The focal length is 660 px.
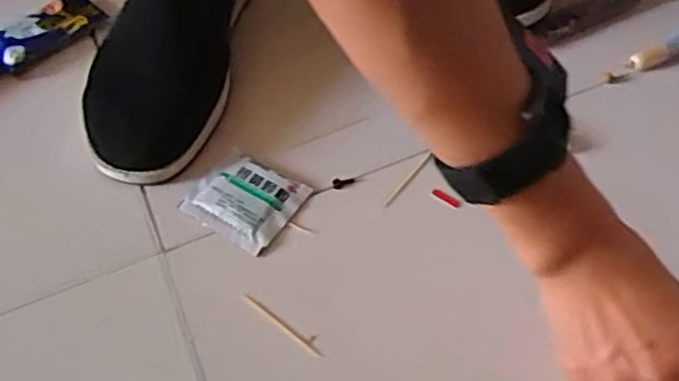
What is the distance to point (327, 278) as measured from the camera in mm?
424

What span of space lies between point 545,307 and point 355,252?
0.123 m

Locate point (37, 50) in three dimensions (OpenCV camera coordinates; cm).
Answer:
(-22.3, -10.4, 51.1)

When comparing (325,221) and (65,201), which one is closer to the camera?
(325,221)

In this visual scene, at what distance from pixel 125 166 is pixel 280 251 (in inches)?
4.46

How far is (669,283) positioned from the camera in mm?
313

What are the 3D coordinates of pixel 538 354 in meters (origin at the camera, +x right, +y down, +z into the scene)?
(0.120, 0.099, 0.393)

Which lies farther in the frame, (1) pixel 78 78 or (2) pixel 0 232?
(1) pixel 78 78

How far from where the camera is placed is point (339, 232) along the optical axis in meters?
0.431

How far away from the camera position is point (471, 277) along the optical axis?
417 millimetres

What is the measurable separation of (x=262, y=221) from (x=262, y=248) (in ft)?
0.060

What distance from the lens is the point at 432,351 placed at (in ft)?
1.353

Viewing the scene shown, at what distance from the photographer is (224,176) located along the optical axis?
1.459ft

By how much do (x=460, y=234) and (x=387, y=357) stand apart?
0.090 meters

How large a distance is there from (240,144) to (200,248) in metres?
0.083

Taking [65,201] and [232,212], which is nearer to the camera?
[232,212]

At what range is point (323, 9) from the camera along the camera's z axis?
0.813 ft

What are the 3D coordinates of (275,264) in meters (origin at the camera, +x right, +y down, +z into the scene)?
(-0.039, 0.047, 0.420)

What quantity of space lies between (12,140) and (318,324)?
0.839 feet

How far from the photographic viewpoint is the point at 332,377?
413 mm

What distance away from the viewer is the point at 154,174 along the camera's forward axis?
1.451 feet
